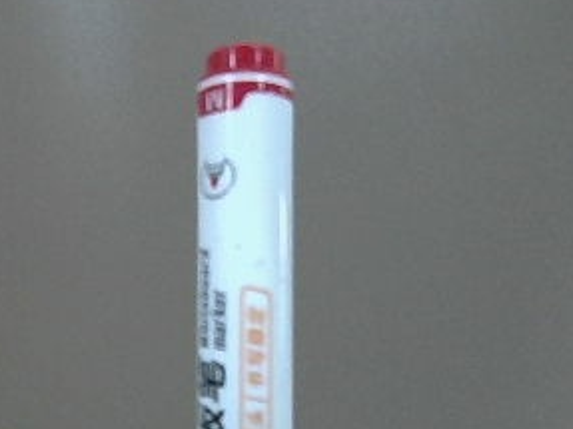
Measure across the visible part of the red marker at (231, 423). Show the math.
Real size ≈ 1.3 cm
Endpoints: (198, 423), (290, 423)
Size in the image = 290 - 198 = 92 px
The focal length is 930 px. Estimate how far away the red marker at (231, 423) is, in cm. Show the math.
Depth = focal length * real size / size in the image = 930 * 1.3 / 92 = 13.1 cm
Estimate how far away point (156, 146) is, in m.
0.34
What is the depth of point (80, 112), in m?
0.34
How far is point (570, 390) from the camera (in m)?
0.35
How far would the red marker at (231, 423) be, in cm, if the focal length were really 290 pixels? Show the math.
Depth = focal length * real size / size in the image = 290 * 1.3 / 92 = 4.1 cm
